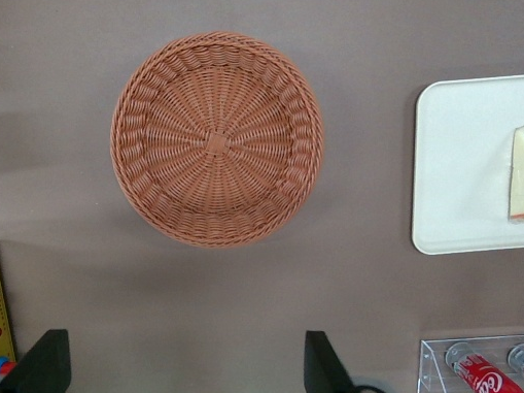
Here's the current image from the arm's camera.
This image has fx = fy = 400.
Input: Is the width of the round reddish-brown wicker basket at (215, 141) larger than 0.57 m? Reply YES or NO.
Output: NO
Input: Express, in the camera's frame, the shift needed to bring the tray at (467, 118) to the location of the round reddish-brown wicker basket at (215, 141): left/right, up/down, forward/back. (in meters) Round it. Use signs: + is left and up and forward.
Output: 0.38, -0.04, 0.00
